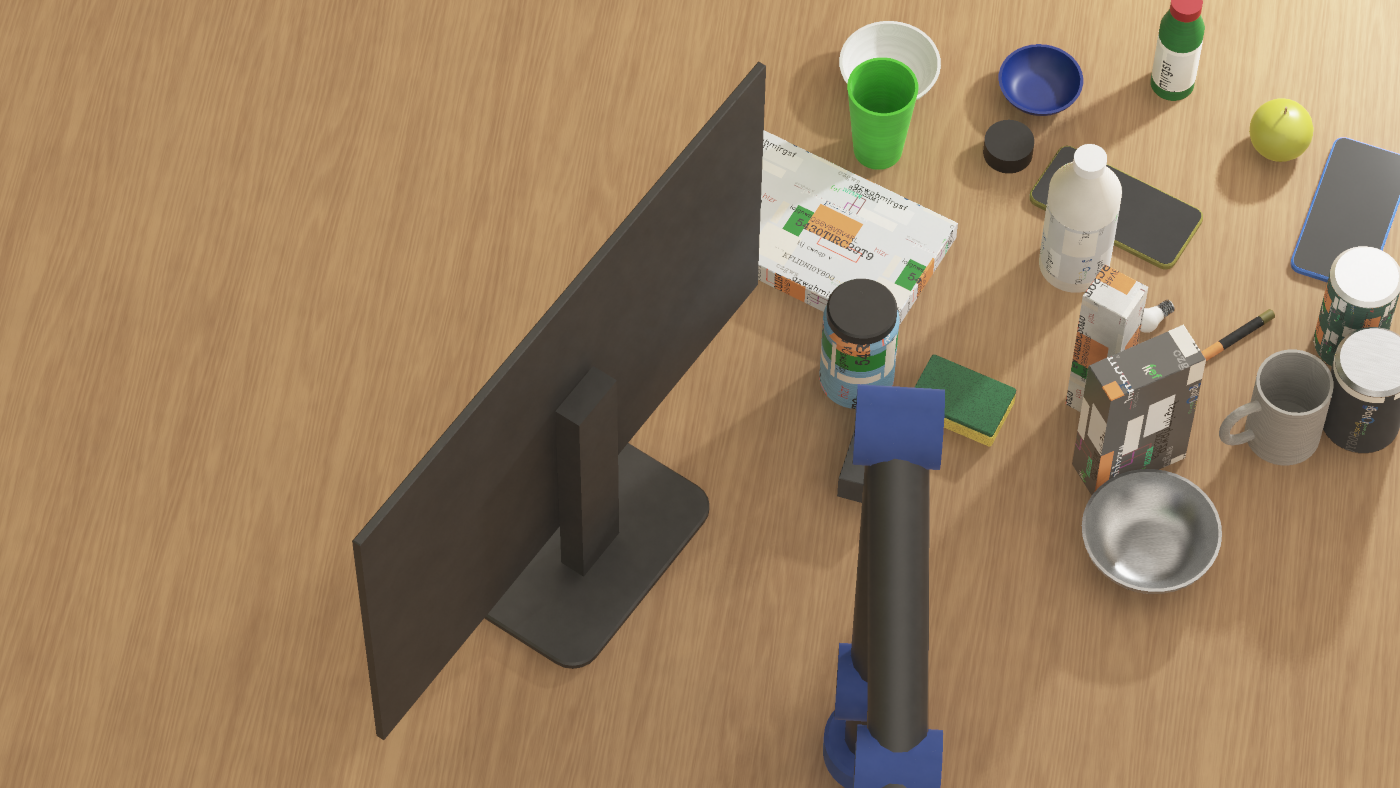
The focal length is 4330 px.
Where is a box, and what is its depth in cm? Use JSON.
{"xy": [1105, 325], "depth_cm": 385.8}
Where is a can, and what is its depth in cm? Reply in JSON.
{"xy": [1356, 297], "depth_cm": 392.4}
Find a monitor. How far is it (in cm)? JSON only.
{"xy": [557, 434], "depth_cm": 370.5}
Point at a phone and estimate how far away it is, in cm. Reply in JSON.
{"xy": [1348, 206], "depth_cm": 411.0}
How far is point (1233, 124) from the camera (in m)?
4.167
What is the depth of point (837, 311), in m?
3.904
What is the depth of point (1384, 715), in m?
3.845
